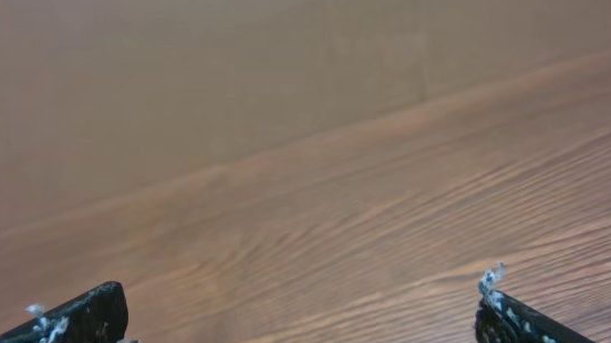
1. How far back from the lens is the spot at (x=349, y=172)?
It's roughly 49 cm from the lens.
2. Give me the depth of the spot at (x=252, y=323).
Around 30 cm.
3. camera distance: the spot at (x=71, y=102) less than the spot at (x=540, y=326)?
No
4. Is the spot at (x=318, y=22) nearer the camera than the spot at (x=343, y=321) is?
No
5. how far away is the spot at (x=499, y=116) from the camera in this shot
Estimated at 51 cm.
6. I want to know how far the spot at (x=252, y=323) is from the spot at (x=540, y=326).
The distance is about 27 cm.
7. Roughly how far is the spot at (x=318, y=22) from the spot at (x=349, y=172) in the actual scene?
Around 24 cm.
